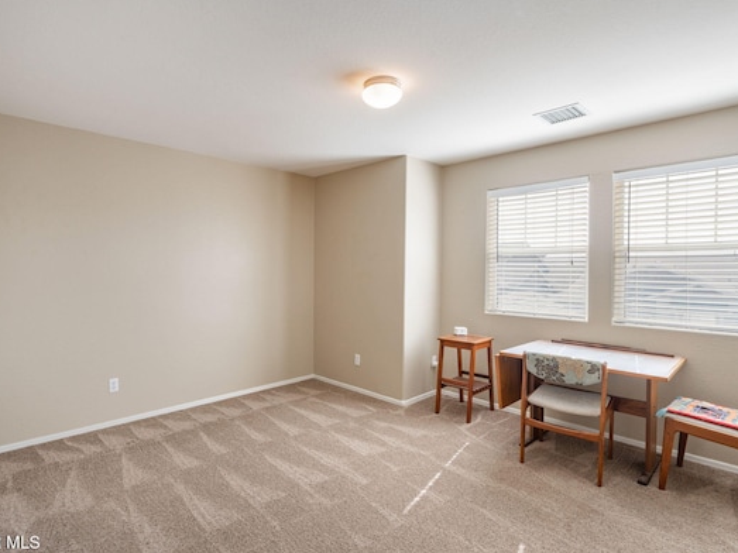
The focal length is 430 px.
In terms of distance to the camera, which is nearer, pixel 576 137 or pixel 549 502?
pixel 549 502

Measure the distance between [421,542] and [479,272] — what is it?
107 inches

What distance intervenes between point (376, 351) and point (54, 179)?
3170 millimetres

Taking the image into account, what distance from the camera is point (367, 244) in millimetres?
4533

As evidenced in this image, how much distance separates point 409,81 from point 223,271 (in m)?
2.72

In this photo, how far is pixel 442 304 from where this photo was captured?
4.67 meters

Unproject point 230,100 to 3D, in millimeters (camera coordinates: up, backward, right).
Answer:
(1157, -2792, -912)

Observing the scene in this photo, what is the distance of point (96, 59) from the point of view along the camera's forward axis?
2222 millimetres

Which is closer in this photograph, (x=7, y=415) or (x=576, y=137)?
(x=7, y=415)

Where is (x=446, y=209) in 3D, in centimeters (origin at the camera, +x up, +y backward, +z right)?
(71, -461, 81)

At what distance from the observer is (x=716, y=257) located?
3.13 meters

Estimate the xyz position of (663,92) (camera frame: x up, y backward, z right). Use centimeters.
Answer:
(114, -275, 182)

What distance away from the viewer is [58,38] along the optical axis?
6.61ft

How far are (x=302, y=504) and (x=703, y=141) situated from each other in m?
3.58

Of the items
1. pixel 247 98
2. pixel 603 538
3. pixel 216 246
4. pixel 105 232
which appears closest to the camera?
pixel 603 538

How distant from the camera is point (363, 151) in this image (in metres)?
4.03

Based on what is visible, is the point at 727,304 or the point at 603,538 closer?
the point at 603,538

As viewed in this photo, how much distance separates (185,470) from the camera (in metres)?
2.84

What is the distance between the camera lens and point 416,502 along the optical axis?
253cm

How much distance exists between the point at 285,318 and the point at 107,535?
293 cm

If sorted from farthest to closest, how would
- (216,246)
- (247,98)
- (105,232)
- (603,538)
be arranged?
(216,246)
(105,232)
(247,98)
(603,538)

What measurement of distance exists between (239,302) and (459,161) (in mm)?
2694

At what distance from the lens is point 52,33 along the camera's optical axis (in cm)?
197
